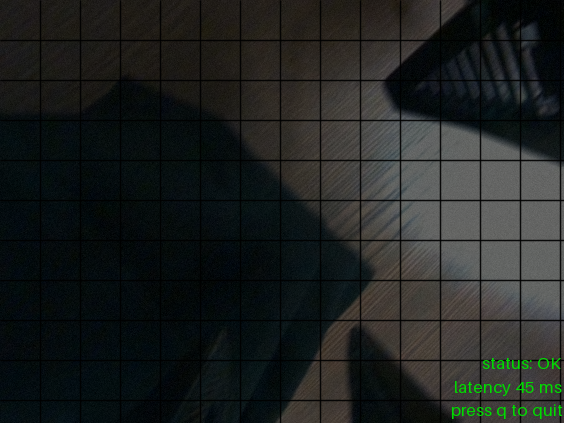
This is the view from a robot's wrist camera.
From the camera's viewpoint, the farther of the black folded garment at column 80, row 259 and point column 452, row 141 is point column 452, row 141.
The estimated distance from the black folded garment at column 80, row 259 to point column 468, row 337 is 245 millimeters.
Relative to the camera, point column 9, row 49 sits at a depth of 196 millimeters.
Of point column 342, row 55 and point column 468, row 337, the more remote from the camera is point column 468, row 337.
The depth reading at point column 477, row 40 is 116 millimeters.
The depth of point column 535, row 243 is 260 millimeters.
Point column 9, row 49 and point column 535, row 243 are 338 millimeters apart.
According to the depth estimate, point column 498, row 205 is 252 millimeters from the camera.
